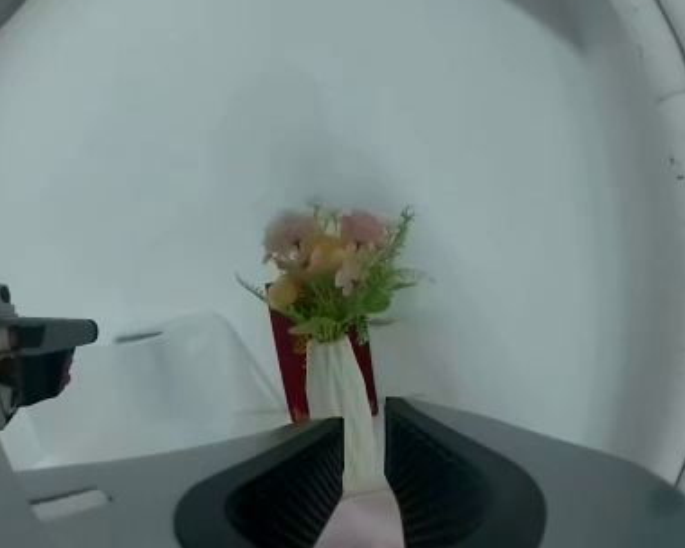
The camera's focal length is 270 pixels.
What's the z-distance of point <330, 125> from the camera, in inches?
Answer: 19.6
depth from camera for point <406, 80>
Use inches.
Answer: 19.0
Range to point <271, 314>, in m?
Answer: 0.494
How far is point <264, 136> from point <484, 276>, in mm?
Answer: 517
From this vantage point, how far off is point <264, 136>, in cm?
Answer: 50.6
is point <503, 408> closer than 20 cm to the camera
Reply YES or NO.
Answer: NO
